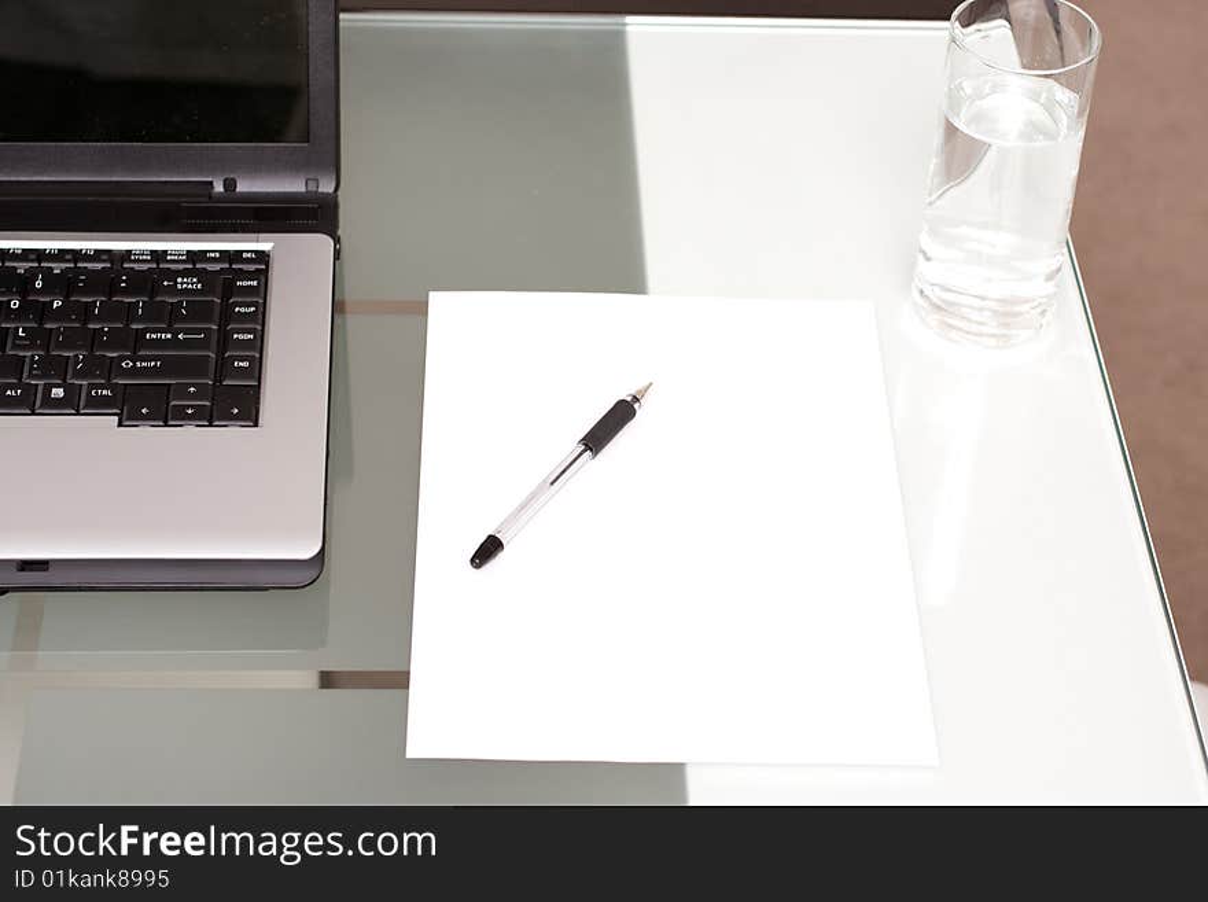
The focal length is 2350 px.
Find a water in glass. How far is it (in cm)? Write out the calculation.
Position in the image: (1000, 207)
Edges: (975, 339), (1021, 76)
Apparent size = sqrt((1021 - 975)**2 + (339 - 76)**2) = 267 px
Physical size ~ 12.3 cm
Depth = focal length * physical size / apparent size = 2350 * 12.3 / 267 = 108.3 cm
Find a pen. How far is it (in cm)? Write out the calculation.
Position in the image: (560, 474)
Edges: (471, 566), (651, 383)
Apparent size = sqrt((651 - 471)**2 + (566 - 383)**2) = 257 px
Physical size ~ 11.1 cm
Depth = focal length * physical size / apparent size = 2350 * 11.1 / 257 = 101.5 cm
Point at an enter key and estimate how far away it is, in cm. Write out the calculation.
Position in the image: (179, 341)
Edges: (139, 341), (217, 339)
Apparent size = sqrt((217 - 139)**2 + (341 - 339)**2) = 78 px
Physical size ~ 3.4 cm
Depth = focal length * physical size / apparent size = 2350 * 3.4 / 78 = 102.4 cm
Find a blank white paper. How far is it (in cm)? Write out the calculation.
Position in the image: (666, 540)
Edges: (423, 429), (921, 651)
Apparent size = sqrt((921 - 423)**2 + (651 - 429)**2) = 545 px
Physical size ~ 23.3 cm
Depth = focal length * physical size / apparent size = 2350 * 23.3 / 545 = 100.5 cm
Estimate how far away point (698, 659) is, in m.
0.97
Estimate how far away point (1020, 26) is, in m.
1.11
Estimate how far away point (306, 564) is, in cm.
97.5
